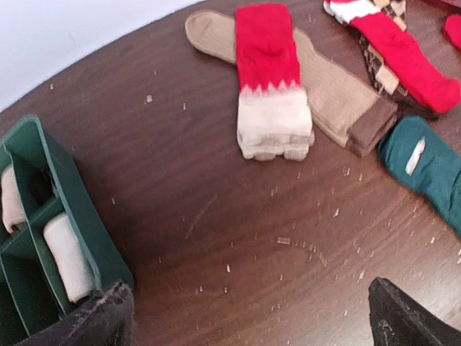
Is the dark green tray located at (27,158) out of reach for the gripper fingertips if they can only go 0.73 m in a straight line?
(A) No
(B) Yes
A
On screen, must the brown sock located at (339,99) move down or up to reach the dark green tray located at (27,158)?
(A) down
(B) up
A
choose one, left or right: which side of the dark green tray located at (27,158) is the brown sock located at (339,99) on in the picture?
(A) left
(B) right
B
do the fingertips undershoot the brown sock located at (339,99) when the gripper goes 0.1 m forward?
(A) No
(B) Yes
B
